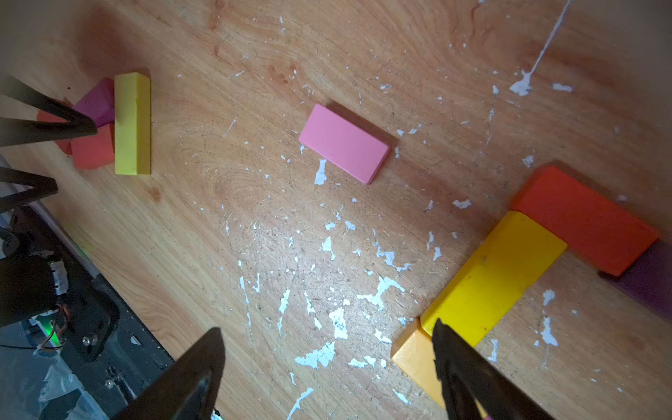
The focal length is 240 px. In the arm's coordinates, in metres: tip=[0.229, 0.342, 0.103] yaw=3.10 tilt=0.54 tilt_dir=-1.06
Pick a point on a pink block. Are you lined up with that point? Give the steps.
Pink block: pixel (343, 144)
Spot straight below the gripper: (364, 275)
Gap right in the image ≈ -0.013 m
Gap up in the image ≈ 0.089 m
Image right, in the arm's axes = (cos(yaw), sin(yaw)) = (cos(3.10), sin(3.10)) = (-0.999, 0.042)
Image up, in the arm's axes = (-sin(yaw), cos(yaw)) = (-0.042, -0.999)
Move = gap right × image right + gap up × image up = -0.013 × (-0.999, 0.042) + 0.089 × (-0.042, -0.999) = (0.009, -0.089) m
Target = tip + move = (0.229, 0.342) + (0.009, -0.089) = (0.238, 0.253) m
Distance to move = √(0.009² + (-0.089)²) = 0.089 m
Lined up (within 0.02 m)? 0.089 ≥ 0.02, so no
